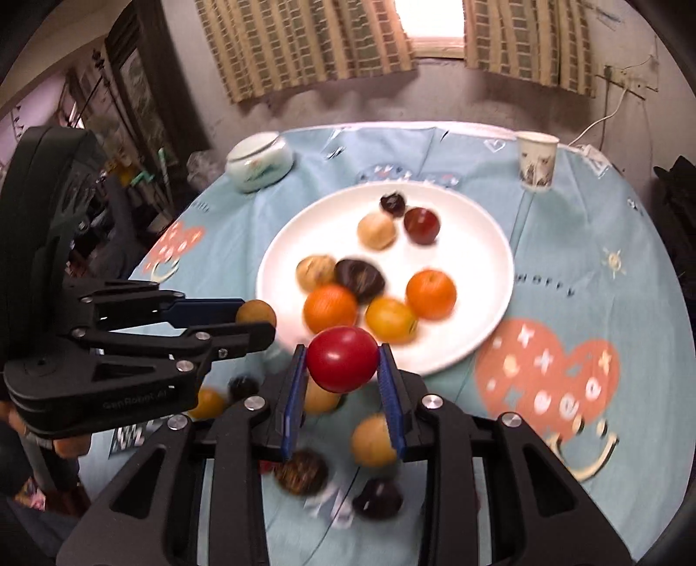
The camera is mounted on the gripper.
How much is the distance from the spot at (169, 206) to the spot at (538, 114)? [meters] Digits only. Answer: 2.144
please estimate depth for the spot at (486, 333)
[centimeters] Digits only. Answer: 17.5
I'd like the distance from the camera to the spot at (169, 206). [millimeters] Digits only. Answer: 1538
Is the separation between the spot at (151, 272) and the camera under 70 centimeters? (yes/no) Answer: Yes.
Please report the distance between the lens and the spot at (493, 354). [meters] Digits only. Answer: 0.195
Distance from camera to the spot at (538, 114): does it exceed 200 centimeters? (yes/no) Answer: No.
